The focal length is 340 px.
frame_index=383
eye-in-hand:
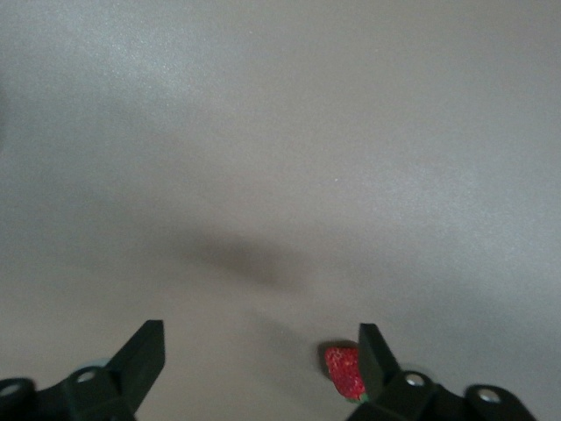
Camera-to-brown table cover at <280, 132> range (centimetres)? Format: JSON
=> {"estimate_cm": 20.4}
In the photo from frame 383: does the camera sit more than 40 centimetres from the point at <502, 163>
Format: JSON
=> {"estimate": false}
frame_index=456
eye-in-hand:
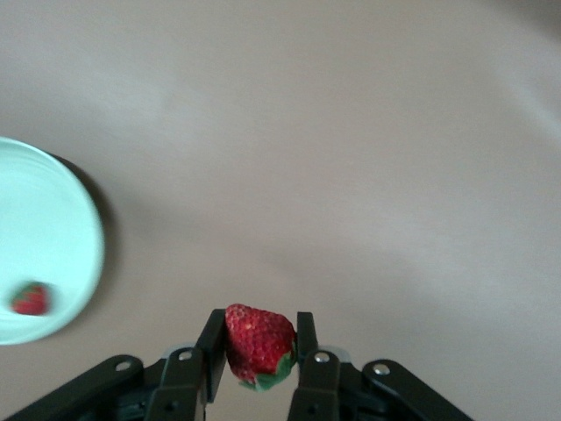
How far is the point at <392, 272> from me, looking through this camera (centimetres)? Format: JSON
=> {"estimate_cm": 36.5}
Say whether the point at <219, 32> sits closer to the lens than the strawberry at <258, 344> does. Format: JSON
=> {"estimate": false}
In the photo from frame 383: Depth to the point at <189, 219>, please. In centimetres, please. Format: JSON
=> {"estimate_cm": 21.2}
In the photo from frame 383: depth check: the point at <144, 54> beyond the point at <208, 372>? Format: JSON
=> {"estimate": false}
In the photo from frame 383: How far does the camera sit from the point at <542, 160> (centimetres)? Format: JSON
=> {"estimate_cm": 20.8}
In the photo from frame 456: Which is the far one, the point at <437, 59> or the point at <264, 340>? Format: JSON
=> {"estimate": "point at <437, 59>"}
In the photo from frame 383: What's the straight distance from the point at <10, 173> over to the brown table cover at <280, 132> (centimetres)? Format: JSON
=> {"estimate_cm": 16.8}
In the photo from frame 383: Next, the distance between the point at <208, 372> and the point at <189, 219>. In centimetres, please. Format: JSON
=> {"estimate_cm": 10.4}
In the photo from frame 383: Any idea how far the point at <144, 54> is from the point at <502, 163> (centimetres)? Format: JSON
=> {"estimate_cm": 22.5}
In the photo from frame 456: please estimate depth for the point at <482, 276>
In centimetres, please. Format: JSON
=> {"estimate_cm": 36.9}
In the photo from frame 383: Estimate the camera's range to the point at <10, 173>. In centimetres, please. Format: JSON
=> {"estimate_cm": 20.7}
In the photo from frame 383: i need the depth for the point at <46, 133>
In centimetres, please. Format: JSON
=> {"estimate_cm": 20.3}
